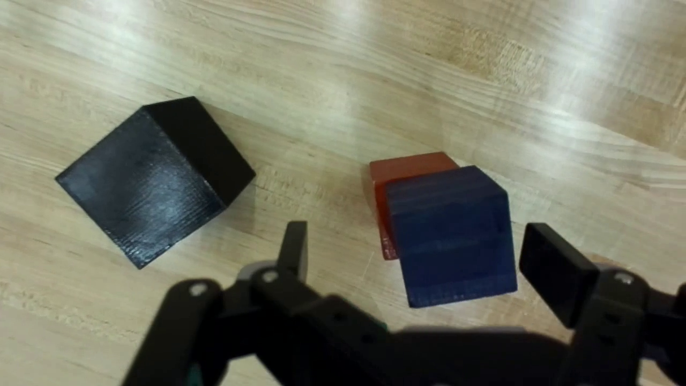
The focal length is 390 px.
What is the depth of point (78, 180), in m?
0.20
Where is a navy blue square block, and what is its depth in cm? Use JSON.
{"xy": [448, 207], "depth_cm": 16.8}
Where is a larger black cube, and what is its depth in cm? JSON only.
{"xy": [165, 172], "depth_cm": 20.0}
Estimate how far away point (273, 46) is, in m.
0.25
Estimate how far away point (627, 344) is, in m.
0.08
